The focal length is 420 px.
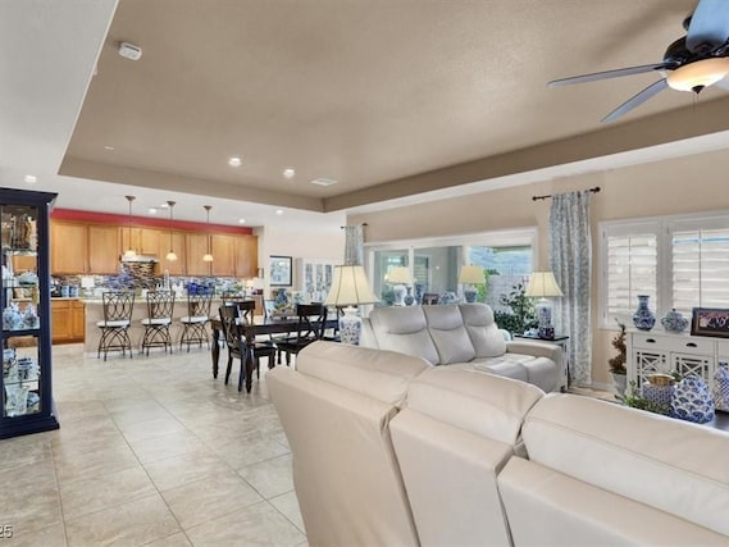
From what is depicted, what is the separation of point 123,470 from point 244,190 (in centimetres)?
474

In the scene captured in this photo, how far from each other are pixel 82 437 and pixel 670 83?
4647mm

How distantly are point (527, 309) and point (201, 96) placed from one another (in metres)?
4.65

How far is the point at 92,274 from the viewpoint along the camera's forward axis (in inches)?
325

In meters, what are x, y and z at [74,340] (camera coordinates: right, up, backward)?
(-5.69, -1.31, -8.00)

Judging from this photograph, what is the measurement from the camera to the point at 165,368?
5.78 meters

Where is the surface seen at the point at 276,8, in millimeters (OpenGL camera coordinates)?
(-494, 1472, -2306)

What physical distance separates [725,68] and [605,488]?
94.0 inches

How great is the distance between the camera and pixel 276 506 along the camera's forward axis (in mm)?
2309

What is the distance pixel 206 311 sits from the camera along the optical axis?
25.8 feet

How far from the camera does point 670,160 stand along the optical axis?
14.7 feet

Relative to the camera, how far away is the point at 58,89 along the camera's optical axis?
105 inches

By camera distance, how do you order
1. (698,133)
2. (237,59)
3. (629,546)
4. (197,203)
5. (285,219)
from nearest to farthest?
(629,546), (237,59), (698,133), (197,203), (285,219)

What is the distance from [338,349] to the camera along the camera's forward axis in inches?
66.5

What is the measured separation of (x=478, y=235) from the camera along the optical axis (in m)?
6.27

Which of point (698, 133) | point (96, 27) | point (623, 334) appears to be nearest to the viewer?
point (96, 27)

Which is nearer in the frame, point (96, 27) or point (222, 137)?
point (96, 27)

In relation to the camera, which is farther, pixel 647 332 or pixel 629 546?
pixel 647 332

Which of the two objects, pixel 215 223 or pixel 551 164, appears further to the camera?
pixel 215 223

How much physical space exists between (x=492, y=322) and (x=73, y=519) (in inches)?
150

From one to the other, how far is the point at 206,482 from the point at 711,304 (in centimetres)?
481

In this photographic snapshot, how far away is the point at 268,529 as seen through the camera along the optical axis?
210cm

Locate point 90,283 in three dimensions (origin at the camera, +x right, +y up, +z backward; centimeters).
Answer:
(-565, -21, -840)
